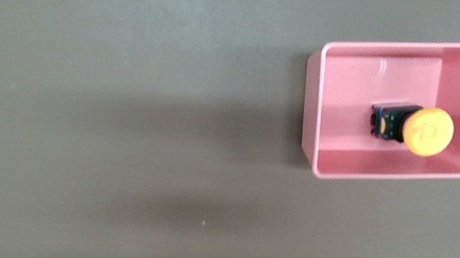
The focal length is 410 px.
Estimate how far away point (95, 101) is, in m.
0.393
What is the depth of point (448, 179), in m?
0.422
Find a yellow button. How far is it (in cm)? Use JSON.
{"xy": [429, 126], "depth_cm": 32.3}
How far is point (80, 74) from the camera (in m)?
0.385
